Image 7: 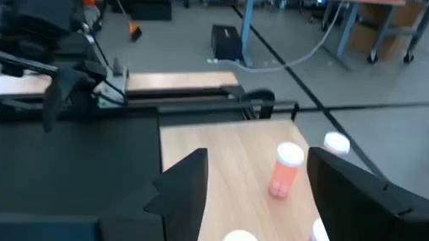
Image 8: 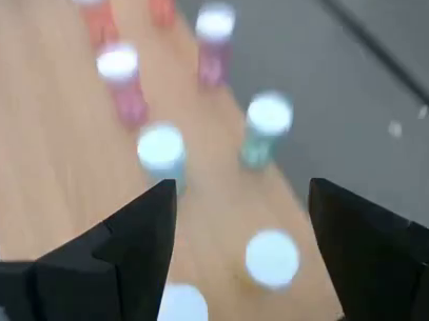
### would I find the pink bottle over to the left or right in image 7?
Right

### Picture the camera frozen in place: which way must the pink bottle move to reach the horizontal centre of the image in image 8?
Right

